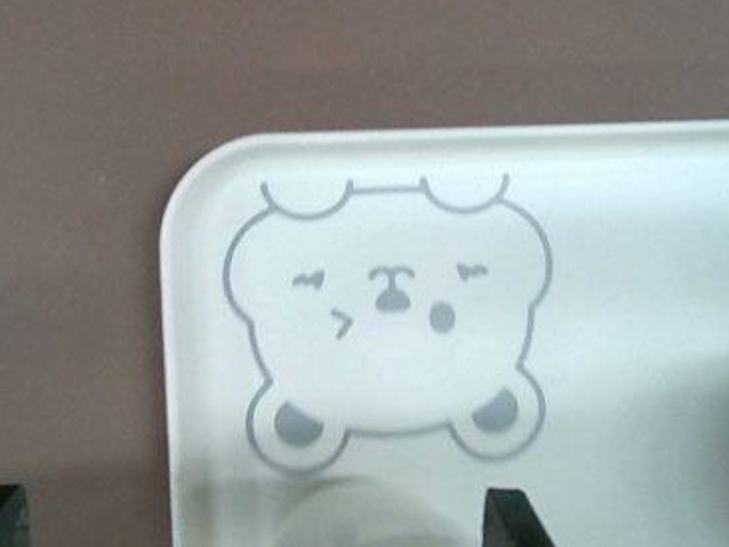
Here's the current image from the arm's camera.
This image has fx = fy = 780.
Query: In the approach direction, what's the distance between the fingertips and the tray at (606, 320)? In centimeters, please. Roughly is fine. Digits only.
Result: 9
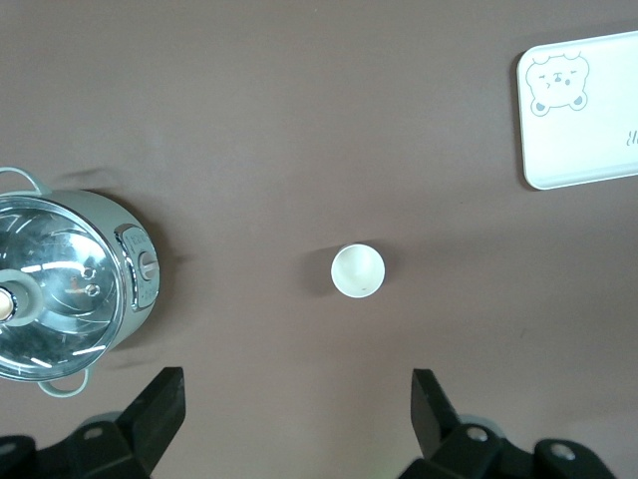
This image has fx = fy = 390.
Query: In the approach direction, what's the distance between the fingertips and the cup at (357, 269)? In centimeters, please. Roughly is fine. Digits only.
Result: 44
